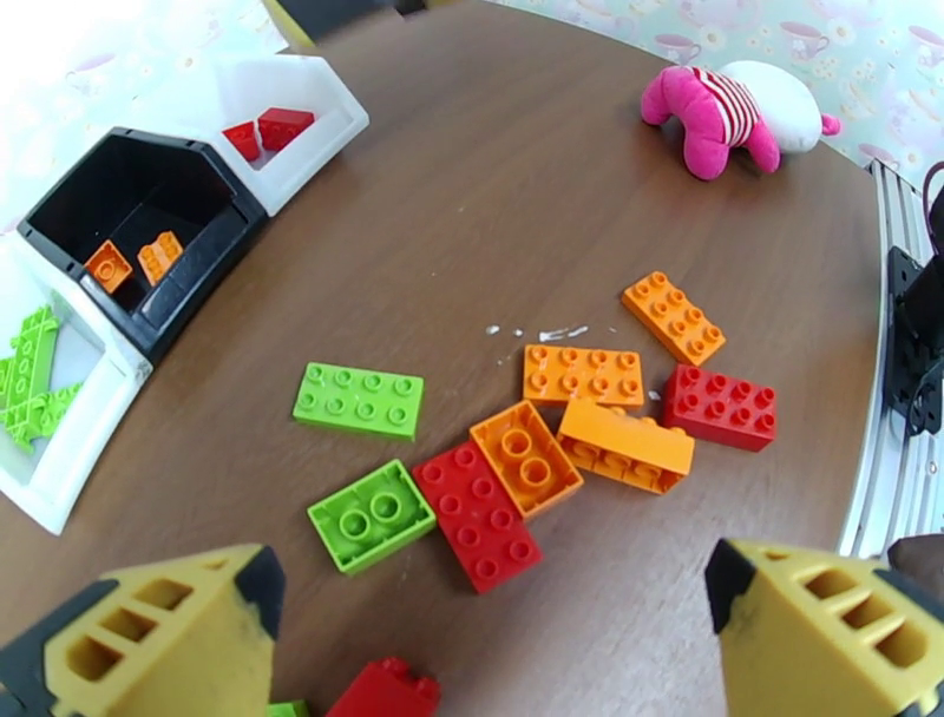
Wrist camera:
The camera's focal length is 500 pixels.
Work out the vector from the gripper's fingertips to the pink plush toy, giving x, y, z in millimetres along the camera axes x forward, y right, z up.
[248, 211, 250]
